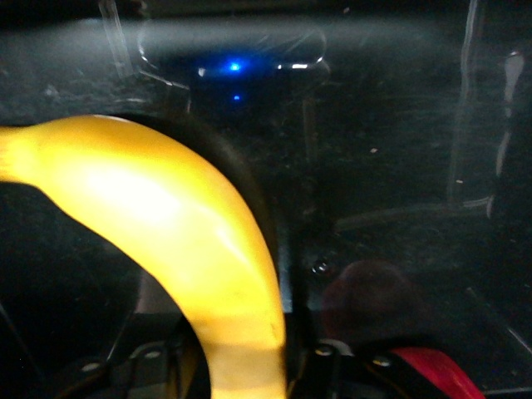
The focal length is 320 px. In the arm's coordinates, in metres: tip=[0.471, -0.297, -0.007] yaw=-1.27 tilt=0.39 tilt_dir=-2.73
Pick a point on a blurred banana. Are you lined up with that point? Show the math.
Blurred banana: at (166, 225)
Going straight down, the gripper lands at: (248, 324)
Error right in the picture ≈ -0.021 m
Error up in the picture ≈ 0.079 m
Picture right, in the arm's axes = (cos(yaw), sin(yaw)) = (cos(-1.27), sin(-1.27)) = (0.296, -0.955)
Picture up, in the arm's axes = (-sin(yaw), cos(yaw)) = (0.955, 0.296)
Move = error right × picture right + error up × picture up = -0.021 × (0.296, -0.955) + 0.079 × (0.955, 0.296) = (0.069, 0.043) m
Goal = tip + move = (0.471, -0.297) + (0.069, 0.043) = (0.540, -0.254) m
Length of the move = √(0.069² + 0.043²) = 0.081 m
Lined up (within 0.02 m)? 0.081 ≥ 0.02, so no
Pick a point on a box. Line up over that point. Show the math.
Box: at (399, 166)
Going straight down, the gripper lands at: (248, 324)
Error right in the picture ≈ 0.064 m
Error up in the picture ≈ 0.084 m
Picture right, in the arm's axes = (cos(yaw), sin(yaw)) = (cos(-1.27), sin(-1.27)) = (0.296, -0.955)
Picture up, in the arm's axes = (-sin(yaw), cos(yaw)) = (0.955, 0.296)
Move = error right × picture right + error up × picture up = 0.064 × (0.296, -0.955) + 0.084 × (0.955, 0.296) = (0.099, -0.036) m
Goal = tip + move = (0.471, -0.297) + (0.099, -0.036) = (0.570, -0.333) m
Length of the move = √(0.099² + (-0.036)²) = 0.105 m
Lined up before moving (within 0.02 m)? 0.105 ≥ 0.02, so no
